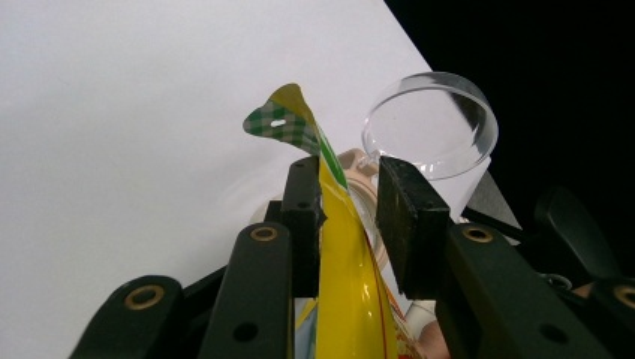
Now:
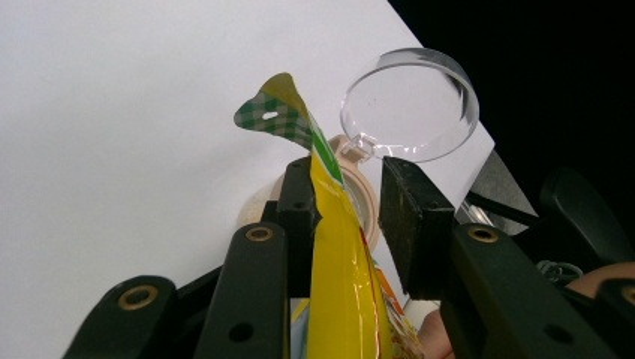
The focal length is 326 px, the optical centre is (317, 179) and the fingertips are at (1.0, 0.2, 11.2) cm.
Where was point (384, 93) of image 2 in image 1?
[404, 114]
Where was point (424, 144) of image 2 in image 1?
[440, 162]
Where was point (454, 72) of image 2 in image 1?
[476, 97]
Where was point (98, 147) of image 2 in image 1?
[110, 149]
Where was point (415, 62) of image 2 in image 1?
[438, 86]
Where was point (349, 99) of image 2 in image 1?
[371, 119]
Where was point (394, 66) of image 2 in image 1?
[417, 90]
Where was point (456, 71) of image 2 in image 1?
[478, 96]
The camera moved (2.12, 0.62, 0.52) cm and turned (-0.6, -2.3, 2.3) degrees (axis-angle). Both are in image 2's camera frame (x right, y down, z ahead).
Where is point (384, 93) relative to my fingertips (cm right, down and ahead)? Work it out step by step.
Same point in image 1: (404, 114)
Lens distortion: small
With the camera's turn undone = (404, 114) rotated by (0.6, 2.3, -2.3) degrees = (416, 106)
Disparity in x = 416 - 384 = 32 px
Pixels from centre = 416 - 317 = 99 px
Depth = (focal length × move right - pixels from centre × move ahead) / disparity = (326 × 2.12 - 99 × 0.52) / 32 = (691.12 - 51.48) / 32 = 639.64 / 32 = 20.0 cm
Right of the camera = (x - centre x) × depth / focal length = (384 - 317) × 20.0 / 326 = 4.1 cm
Down from the camera = (y - centre y) × depth / focal length = (93 - 179) × 20.0 / 326 = -5.3 cm
Offset = (right, down, depth) - fingertips = (4.1, -5.3, 20.0) - (1.0, 0.2, 11.2) = (3.1, -5.5, 8.8) cm
Between the fingers? no
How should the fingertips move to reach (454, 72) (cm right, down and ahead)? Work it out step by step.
Same point in image 1: (476, 97)
Lens distortion: small
With the camera's turn undone = (476, 97) rotated by (0.6, 2.3, -2.3) degrees = (489, 85)
Disparity in x = 489 - 454 = 35 px
Pixels from centre = 489 - 317 = 172 px
Depth = (focal length × move right - pixels from centre × move ahead) / disparity = (326 × 2.12 - 172 × 0.52) / 35 = (691.12 - 89.44) / 35 = 601.68 / 35 = 17.2 cm
Right of the camera = (x - centre x) × depth / focal length = (454 - 317) × 17.2 / 326 = 7.2 cm
Down from the camera = (y - centre y) × depth / focal length = (72 - 179) × 17.2 / 326 = -5.6 cm
Offset = (right, down, depth) - fingertips = (7.2, -5.6, 17.2) - (1.0, 0.2, 11.2) = (6.2, -5.8, 6.0) cm
Between the fingers? no
